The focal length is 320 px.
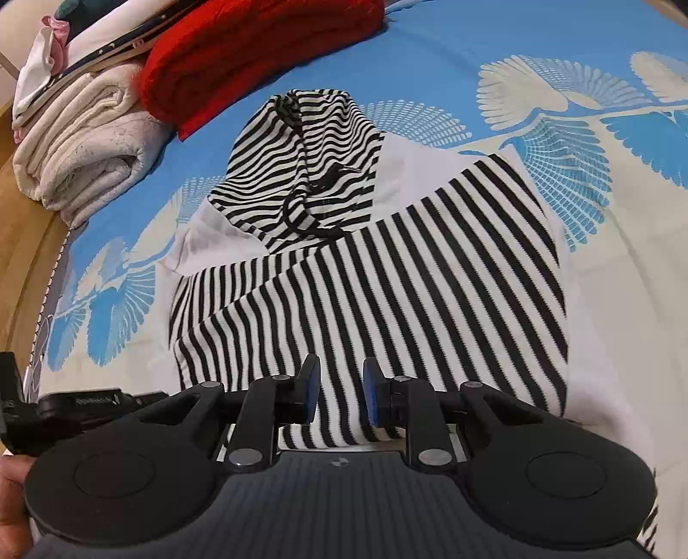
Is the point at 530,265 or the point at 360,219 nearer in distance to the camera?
the point at 530,265

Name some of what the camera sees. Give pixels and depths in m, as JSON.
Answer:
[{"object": "folded red blanket", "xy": [258, 52], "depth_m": 0.520}, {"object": "rolled cream blanket", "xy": [82, 151], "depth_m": 0.567}]

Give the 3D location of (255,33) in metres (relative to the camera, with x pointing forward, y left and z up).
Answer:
(0.473, 0.172, 0.504)

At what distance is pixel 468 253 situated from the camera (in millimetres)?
235

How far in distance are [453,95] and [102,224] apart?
867 mm

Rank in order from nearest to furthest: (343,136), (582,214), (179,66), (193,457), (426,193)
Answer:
(193,457) → (582,214) → (426,193) → (343,136) → (179,66)

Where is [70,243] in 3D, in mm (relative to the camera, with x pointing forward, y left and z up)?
(785, 909, 152)

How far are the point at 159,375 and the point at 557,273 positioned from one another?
0.395m

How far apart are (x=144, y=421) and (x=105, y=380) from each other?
1.525 feet

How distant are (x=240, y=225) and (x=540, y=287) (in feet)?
1.022

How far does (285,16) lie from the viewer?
1.470 feet

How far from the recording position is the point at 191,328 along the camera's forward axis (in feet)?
1.089

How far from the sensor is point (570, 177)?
0.229 meters

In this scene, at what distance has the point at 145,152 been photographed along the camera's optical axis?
620mm

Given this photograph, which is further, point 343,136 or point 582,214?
point 343,136

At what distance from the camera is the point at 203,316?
337mm

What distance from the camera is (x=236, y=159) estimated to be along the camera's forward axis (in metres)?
0.430

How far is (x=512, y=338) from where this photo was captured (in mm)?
192
